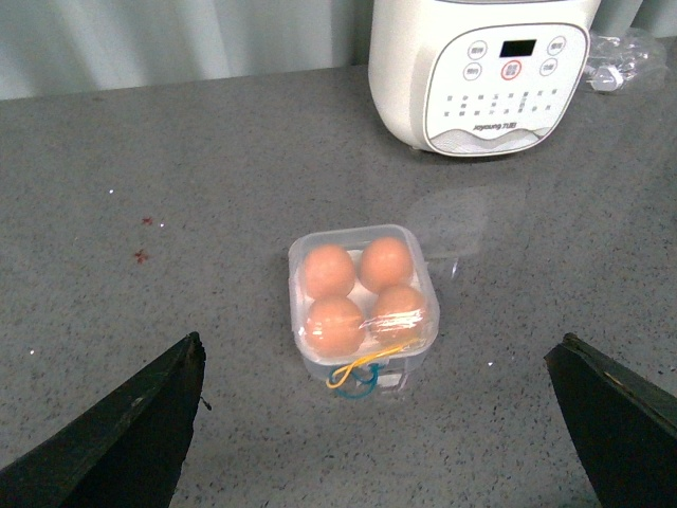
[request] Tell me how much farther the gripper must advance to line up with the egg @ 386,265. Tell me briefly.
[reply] About 7.3 inches, forward only.
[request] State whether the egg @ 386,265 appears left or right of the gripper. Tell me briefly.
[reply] Right.
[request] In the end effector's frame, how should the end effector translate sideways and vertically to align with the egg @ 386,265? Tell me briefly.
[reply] Move 1.0 inches to the right and 3.4 inches down.
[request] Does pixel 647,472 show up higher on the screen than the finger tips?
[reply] No.
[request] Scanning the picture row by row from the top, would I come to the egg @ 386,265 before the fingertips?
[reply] Yes.
